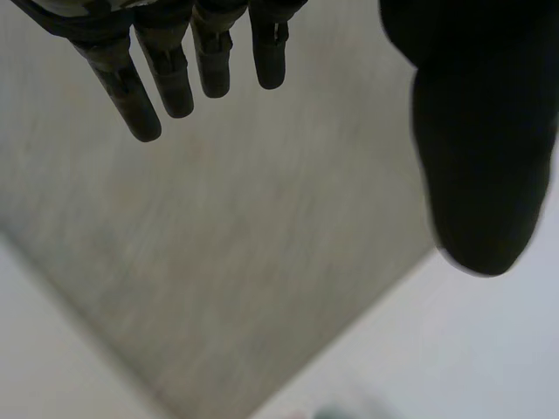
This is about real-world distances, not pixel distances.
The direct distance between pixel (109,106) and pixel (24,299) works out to 31.4 cm.
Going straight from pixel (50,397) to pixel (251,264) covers 32.2 cm.
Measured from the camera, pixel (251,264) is 58.0 cm away.
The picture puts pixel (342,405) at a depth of 44.4 cm.
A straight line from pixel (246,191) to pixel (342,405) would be 34.6 cm long.
